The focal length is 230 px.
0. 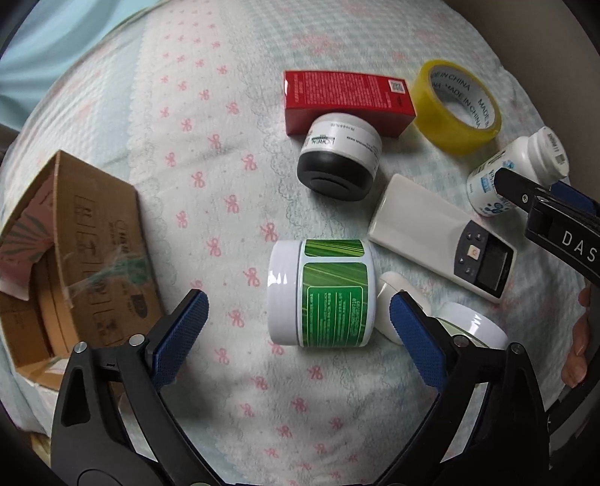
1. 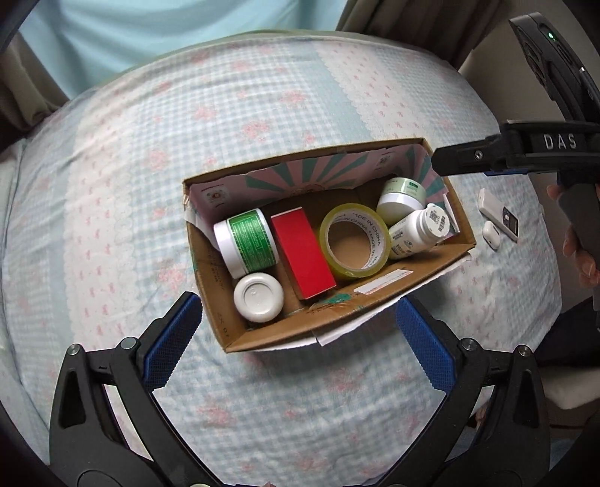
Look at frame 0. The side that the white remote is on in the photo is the right.
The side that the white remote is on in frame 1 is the right.
